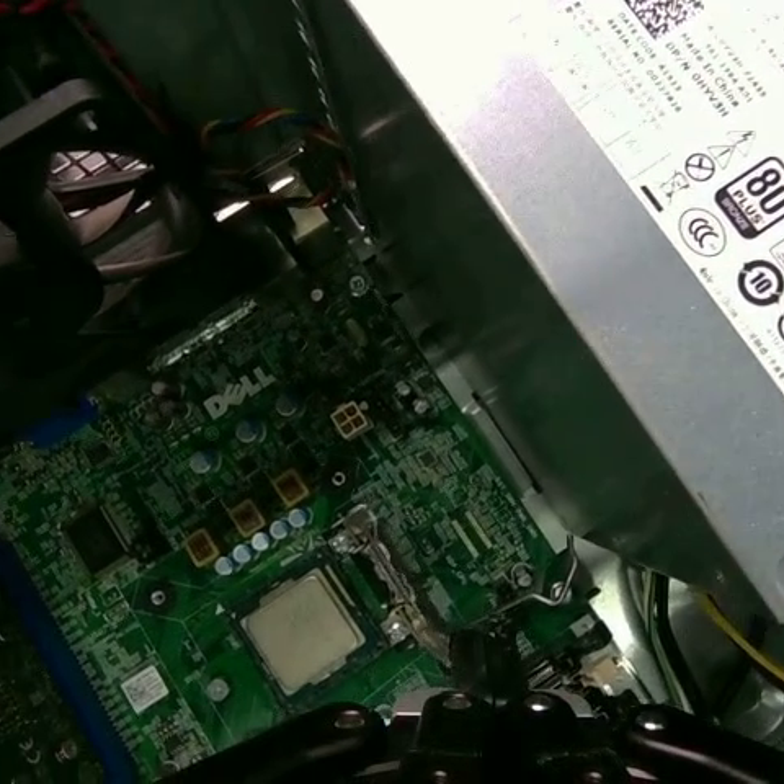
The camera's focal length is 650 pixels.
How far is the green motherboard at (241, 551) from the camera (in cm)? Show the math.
Real span ≈ 15.9 cm
Edge pixels: (79, 662), (456, 406)
Apparent span = √((456 - 79)² + (662 - 406)²) = 456 px
Depth = focal length × real span / apparent span = 650 × 15.9 / 456 = 22.7 cm
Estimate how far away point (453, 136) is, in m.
0.10
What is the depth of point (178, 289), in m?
0.18
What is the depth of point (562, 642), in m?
0.22
